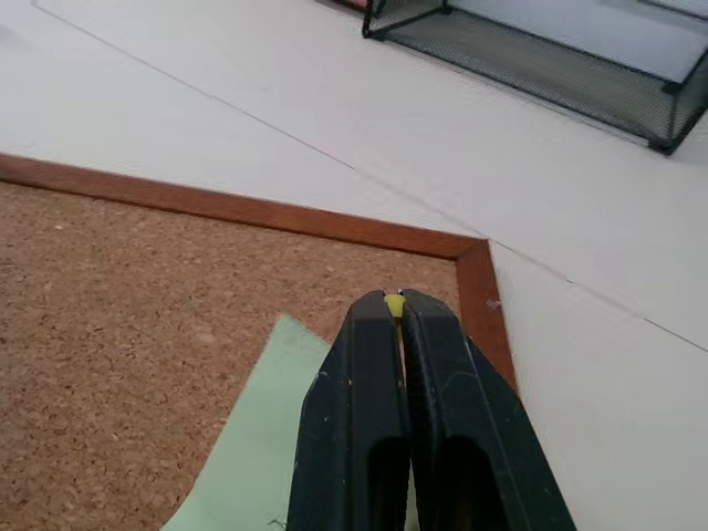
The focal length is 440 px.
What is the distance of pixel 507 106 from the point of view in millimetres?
367

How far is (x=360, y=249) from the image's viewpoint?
0.20 meters

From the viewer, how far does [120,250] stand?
0.17m

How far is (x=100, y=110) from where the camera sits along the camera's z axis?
0.27 meters

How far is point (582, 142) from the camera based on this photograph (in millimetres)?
340

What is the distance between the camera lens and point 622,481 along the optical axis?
0.15 meters

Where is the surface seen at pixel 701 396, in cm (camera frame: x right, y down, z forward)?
(14.7, 5.5, 18.0)

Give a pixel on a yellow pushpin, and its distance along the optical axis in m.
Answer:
[393, 303], 0.089 m

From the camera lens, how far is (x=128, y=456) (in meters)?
0.12

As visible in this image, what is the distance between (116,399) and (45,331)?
1.49 inches

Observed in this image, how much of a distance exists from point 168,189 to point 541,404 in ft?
0.60

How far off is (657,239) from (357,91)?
23.3 cm

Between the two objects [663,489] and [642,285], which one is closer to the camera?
[663,489]

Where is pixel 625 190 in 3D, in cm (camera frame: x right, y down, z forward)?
(19.0, -5.2, 29.6)

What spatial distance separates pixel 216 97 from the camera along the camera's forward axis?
0.30m

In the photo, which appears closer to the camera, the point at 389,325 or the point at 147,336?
the point at 389,325

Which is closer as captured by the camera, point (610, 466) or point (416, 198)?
point (610, 466)

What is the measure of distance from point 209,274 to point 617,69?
527 mm
